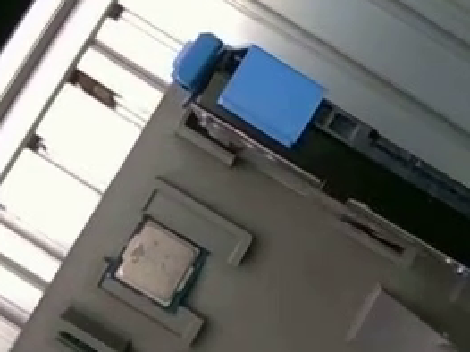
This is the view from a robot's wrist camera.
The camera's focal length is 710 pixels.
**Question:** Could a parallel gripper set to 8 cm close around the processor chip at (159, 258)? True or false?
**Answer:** True.

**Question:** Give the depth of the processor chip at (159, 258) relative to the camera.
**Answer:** 34.7 cm.

